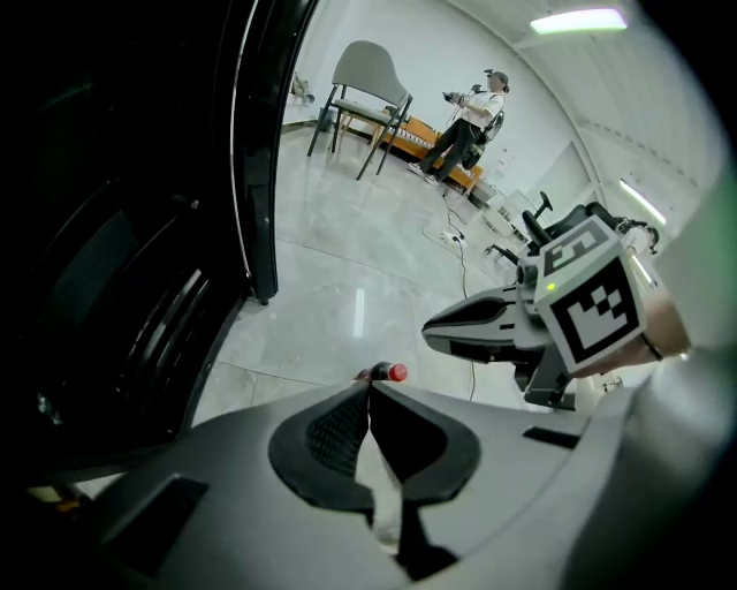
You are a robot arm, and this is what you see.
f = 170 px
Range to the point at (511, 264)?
157.1 centimetres
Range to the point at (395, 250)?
76.5 centimetres
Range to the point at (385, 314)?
55.0 centimetres
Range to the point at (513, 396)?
58.6 centimetres
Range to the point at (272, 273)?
33.7 centimetres
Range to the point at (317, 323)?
44.8 centimetres
